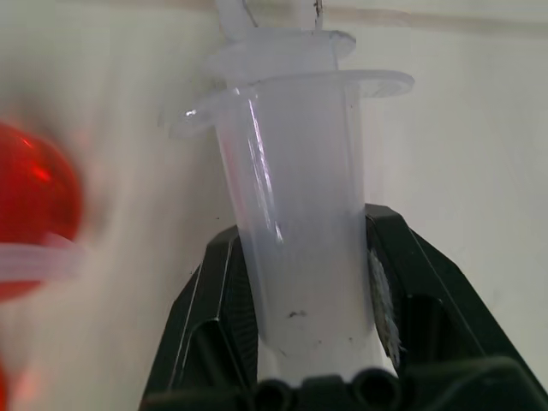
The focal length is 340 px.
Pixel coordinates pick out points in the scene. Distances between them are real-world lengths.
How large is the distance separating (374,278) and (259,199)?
31 mm

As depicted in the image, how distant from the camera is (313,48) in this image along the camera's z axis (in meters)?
0.08

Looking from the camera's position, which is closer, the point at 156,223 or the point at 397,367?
the point at 397,367

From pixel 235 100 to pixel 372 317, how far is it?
0.195ft

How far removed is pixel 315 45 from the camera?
7.7 centimetres

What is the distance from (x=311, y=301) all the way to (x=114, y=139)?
0.342ft

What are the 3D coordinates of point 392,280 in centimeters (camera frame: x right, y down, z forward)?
(2.4, 1.4, 6.4)

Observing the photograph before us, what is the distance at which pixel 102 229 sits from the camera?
0.13 meters

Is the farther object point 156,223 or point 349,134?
point 156,223

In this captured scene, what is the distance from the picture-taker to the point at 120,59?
138 mm

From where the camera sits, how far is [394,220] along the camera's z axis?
0.237 feet

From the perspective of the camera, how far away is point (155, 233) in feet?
0.42

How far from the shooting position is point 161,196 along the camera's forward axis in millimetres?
131

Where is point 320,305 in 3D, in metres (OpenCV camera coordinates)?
(0.012, 0.023, 0.078)

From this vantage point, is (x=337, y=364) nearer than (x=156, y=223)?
Yes

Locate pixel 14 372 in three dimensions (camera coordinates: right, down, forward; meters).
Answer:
(-0.098, 0.064, 0.129)

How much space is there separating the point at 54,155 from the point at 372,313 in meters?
0.13

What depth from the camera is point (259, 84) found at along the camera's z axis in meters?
0.07

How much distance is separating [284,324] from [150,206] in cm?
7.7

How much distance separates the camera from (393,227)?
7.0 cm

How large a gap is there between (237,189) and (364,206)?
0.03 m
